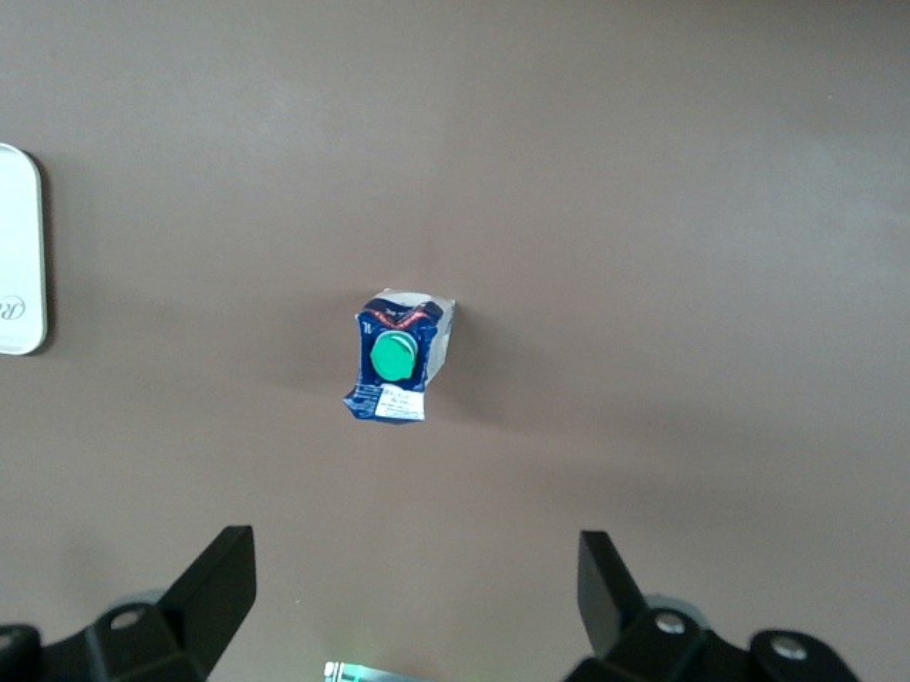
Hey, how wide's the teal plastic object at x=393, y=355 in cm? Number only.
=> 3.3
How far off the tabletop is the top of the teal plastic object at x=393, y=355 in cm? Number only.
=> 20.6
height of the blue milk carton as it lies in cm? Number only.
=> 20.6
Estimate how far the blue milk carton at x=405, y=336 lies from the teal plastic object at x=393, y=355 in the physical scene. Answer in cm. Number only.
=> 1.7
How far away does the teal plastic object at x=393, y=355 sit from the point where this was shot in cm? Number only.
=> 38.5
